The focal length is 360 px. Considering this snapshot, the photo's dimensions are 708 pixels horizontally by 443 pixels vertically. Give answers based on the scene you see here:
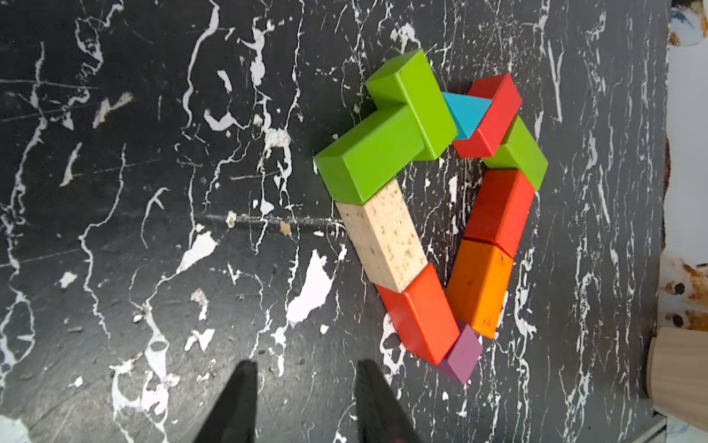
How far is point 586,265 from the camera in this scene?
45.3 centimetres

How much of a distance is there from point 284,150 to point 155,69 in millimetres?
75

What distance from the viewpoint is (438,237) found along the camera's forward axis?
0.949 ft

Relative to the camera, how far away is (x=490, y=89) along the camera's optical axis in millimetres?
277

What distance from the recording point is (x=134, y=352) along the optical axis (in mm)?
161

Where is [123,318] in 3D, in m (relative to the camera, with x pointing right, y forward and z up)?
(-0.104, 0.156, -0.041)

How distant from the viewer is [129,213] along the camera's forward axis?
5.98 inches

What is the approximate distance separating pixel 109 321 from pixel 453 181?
24.4 cm

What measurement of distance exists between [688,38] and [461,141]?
617 millimetres

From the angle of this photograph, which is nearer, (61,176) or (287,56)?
(61,176)

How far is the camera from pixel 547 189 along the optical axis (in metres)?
0.38

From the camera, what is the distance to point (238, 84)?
177mm

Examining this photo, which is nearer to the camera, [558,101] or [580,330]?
[558,101]

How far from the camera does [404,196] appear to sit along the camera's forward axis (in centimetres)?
26.2

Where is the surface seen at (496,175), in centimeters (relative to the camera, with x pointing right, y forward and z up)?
(11.4, 30.8, 3.7)

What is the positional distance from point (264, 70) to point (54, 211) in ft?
0.38

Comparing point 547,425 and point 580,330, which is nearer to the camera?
point 547,425
